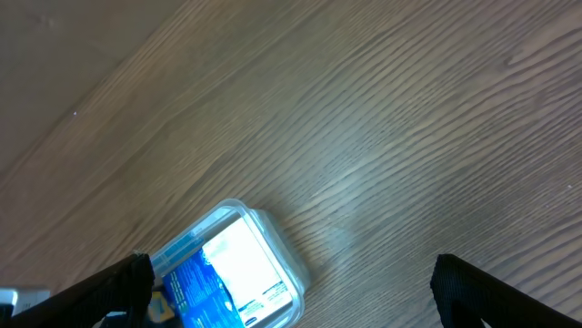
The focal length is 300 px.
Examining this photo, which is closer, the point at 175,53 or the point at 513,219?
the point at 513,219

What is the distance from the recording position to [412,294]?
1.062 ft

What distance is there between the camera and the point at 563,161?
0.30 metres

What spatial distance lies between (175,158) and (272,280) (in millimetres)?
231

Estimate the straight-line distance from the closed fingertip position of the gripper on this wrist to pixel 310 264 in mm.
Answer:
282

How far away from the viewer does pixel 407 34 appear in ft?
1.18

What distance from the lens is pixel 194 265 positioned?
0.37 metres

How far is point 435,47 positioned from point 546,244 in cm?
24.0

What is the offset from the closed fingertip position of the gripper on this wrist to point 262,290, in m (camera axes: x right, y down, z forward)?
(-0.029, 0.107, 0.234)

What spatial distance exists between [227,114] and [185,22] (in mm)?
177

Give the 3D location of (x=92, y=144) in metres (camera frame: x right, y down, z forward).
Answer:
(-0.331, -0.031, 0.494)

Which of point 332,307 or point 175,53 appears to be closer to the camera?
point 332,307

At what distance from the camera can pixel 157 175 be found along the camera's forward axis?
446 millimetres

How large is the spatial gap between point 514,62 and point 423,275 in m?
0.25

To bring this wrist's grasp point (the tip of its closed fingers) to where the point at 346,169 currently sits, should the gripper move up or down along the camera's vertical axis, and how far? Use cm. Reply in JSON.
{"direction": "up", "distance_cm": 2.7}

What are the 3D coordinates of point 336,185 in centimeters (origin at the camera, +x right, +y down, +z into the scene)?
(6.0, 2.8, 36.3)

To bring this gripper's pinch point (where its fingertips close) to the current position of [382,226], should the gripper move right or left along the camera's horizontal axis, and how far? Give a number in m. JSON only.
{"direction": "right", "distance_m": 0.109}

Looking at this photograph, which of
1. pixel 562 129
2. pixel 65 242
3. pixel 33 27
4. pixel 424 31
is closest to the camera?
pixel 562 129

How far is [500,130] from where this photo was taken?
0.32 metres

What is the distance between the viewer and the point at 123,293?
0.08 meters

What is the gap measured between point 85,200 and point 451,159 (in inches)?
21.40

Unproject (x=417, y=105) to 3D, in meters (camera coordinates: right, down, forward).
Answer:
(0.152, -0.068, 0.346)

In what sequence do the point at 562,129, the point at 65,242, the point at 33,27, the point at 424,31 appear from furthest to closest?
the point at 65,242 → the point at 33,27 → the point at 424,31 → the point at 562,129

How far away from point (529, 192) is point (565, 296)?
0.10 meters

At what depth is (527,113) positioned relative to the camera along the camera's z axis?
31.1 centimetres

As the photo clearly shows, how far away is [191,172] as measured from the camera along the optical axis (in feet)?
1.41

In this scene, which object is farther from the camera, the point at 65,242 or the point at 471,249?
the point at 65,242
